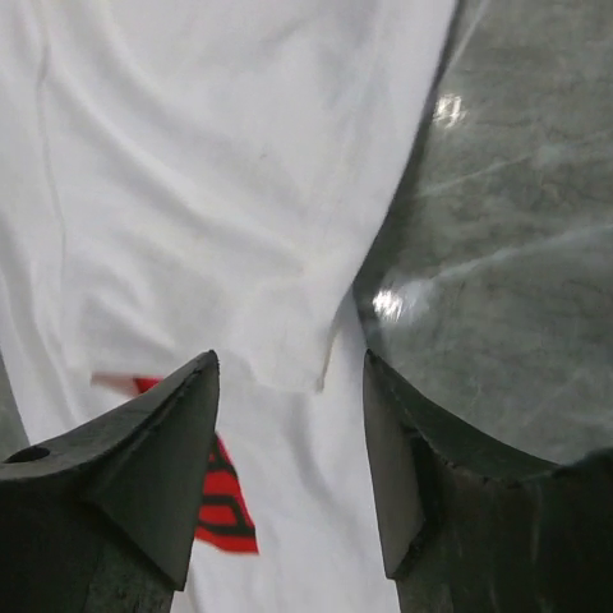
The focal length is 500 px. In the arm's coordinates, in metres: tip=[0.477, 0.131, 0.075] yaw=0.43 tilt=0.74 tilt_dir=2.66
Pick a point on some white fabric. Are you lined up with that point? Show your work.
White fabric: at (170, 173)
Spot straight below the gripper: (371, 307)
Error right in the image ≈ -0.097 m
Error up in the image ≈ 0.051 m
Image right, in the arm's axes = (cos(yaw), sin(yaw)) = (cos(0.43), sin(0.43)) = (0.909, 0.417)
Image up, in the arm's axes = (-sin(yaw), cos(yaw)) = (-0.417, 0.909)
Move = error right * image right + error up * image up = -0.097 * (0.909, 0.417) + 0.051 * (-0.417, 0.909) = (-0.109, 0.006) m
New position = tip + move = (0.477, 0.131) + (-0.109, 0.006) = (0.368, 0.137) m
Distance to move = sqrt((-0.109)^2 + 0.006^2) = 0.109 m
Lined up (within 0.02 m)? 0.109 >= 0.02, so no
